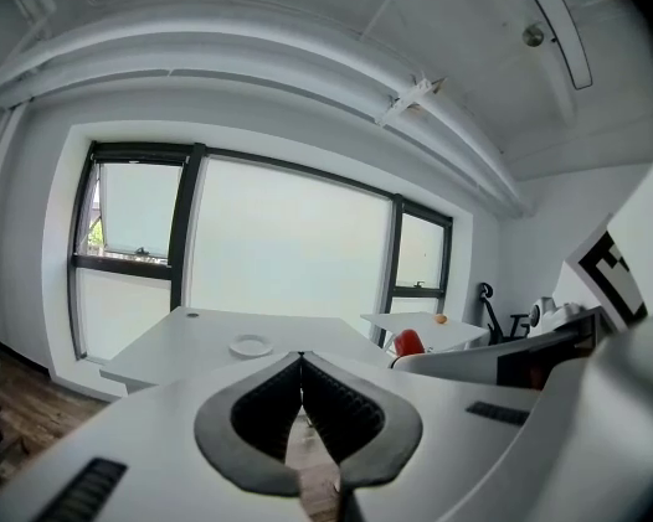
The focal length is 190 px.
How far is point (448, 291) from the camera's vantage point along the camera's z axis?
192.7 centimetres

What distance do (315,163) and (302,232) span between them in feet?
1.633

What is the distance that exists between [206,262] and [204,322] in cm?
55.5

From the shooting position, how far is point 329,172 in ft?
4.388

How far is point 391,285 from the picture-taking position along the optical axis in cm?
159.8

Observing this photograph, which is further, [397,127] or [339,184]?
[339,184]

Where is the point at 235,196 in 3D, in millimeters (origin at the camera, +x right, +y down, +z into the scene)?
(-598, -434, 1109)

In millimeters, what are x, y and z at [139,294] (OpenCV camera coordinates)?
(-1201, 225, 856)

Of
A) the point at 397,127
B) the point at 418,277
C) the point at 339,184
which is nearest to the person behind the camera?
the point at 397,127

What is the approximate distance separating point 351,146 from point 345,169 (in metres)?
0.178

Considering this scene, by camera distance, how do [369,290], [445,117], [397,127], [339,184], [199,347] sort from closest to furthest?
[199,347] < [445,117] < [397,127] < [339,184] < [369,290]

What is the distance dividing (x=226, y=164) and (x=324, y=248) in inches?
36.40

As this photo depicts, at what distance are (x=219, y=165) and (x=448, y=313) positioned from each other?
8.341 feet

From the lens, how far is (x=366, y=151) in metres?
1.152

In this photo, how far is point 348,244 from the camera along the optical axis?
58.12 inches

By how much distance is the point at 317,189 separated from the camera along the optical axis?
134.9cm

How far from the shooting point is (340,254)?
1.451 m

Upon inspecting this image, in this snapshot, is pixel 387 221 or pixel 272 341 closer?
pixel 272 341

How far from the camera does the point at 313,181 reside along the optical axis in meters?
1.335

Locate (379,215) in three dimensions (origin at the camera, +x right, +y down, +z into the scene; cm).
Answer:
(46.3, -39.8, 159.9)

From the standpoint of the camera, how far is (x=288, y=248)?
127.8 centimetres

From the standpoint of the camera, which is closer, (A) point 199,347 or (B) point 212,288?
(A) point 199,347

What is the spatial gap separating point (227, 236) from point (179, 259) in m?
0.340
